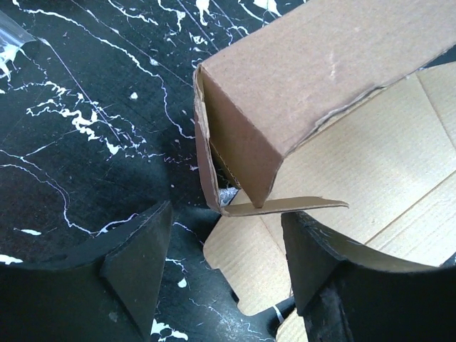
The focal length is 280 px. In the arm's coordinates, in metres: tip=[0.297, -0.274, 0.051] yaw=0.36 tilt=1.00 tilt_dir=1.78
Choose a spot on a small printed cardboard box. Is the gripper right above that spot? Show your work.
Small printed cardboard box: at (317, 115)
Where the gripper would land: (212, 208)
Error right in the image ~ 0.012 m
Error up in the image ~ 0.030 m
Image right, in the arm's axes = (cos(yaw), sin(yaw)) = (cos(0.36), sin(0.36)) = (0.936, 0.352)
Image up, in the arm's axes = (-sin(yaw), cos(yaw)) = (-0.352, 0.936)
Move = error right * image right + error up * image up = 0.012 * (0.936, 0.352) + 0.030 * (-0.352, 0.936) = (0.001, 0.032) m
Target = tip + move = (0.297, -0.274) + (0.001, 0.032) = (0.298, -0.242) m
Distance to move = sqrt(0.001**2 + 0.032**2) = 0.032 m
Lined up (within 0.02 m)? 0.032 >= 0.02, so no
